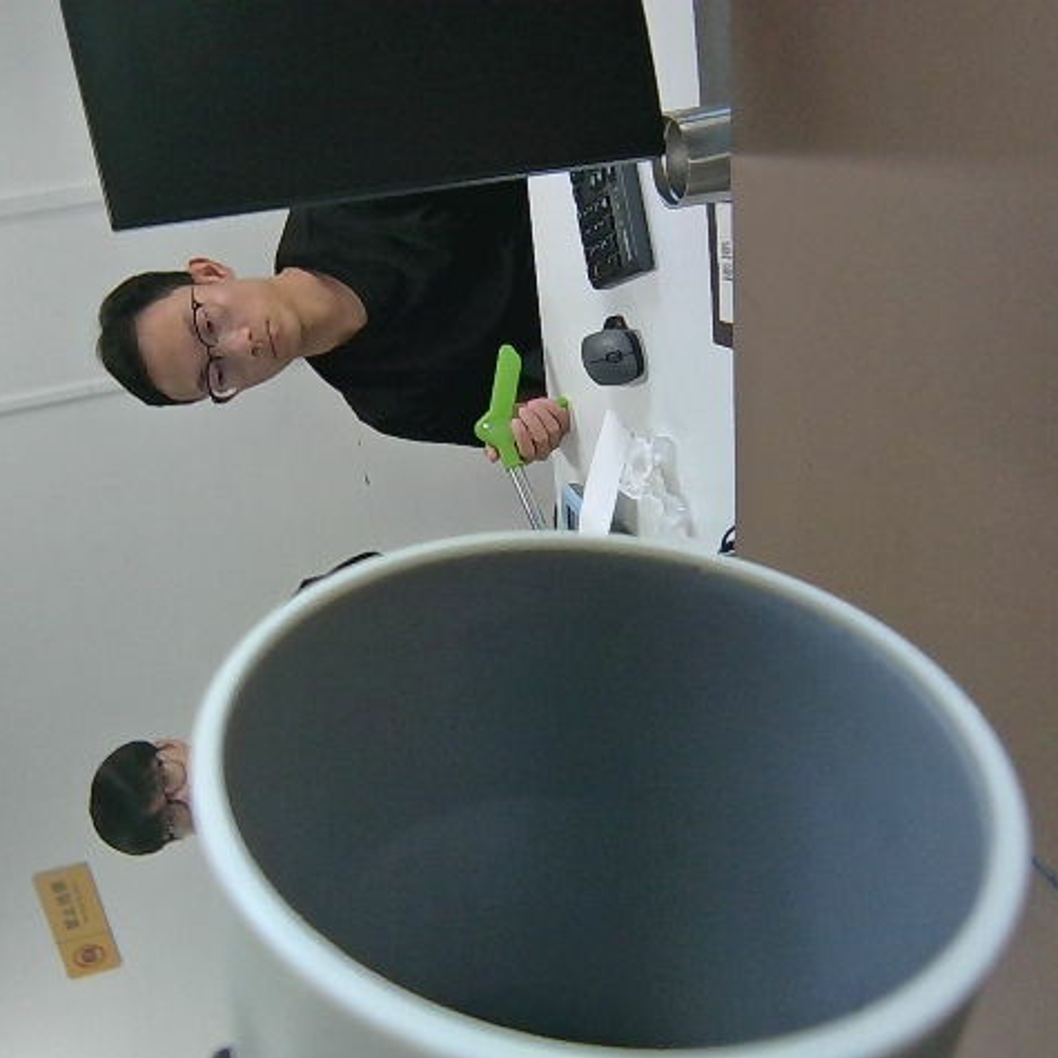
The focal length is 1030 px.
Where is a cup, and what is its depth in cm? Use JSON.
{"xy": [555, 800], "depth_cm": 15.2}
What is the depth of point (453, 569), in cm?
13.6
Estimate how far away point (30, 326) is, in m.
2.343
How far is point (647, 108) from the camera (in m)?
0.601
